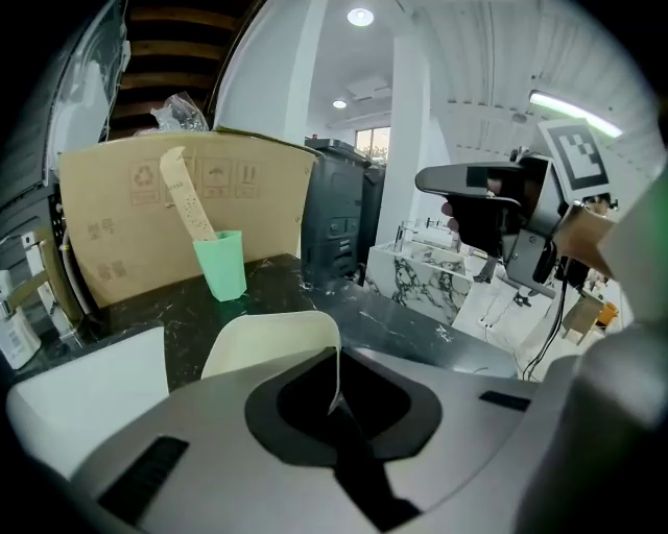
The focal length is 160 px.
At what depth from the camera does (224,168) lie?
212 millimetres

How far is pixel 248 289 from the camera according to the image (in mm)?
240

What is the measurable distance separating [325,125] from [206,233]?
6.577 metres

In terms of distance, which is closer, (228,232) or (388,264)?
(228,232)

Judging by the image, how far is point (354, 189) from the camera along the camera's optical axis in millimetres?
988

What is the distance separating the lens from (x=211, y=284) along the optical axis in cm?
19.1

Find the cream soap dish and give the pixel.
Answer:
(273, 341)

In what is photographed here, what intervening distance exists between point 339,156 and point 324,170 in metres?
0.137

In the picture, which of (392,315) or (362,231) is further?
(362,231)

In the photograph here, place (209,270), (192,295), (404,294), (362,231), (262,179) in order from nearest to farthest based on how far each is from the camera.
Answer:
(209,270), (192,295), (262,179), (404,294), (362,231)

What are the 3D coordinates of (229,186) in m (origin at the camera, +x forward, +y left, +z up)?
(0.233, 0.192, 0.147)

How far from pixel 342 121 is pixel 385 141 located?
1.654m

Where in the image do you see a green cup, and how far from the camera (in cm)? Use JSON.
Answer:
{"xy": [221, 266], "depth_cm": 18.8}

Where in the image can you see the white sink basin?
(78, 388)

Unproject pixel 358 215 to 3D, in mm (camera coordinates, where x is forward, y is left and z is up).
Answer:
(1124, -168, 387)

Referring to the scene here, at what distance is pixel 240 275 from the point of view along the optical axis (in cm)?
21.9

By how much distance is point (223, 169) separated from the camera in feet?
0.696

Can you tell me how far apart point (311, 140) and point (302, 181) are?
1.849ft

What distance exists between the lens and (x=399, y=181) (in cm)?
100.8

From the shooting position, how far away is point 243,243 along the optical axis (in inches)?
12.15
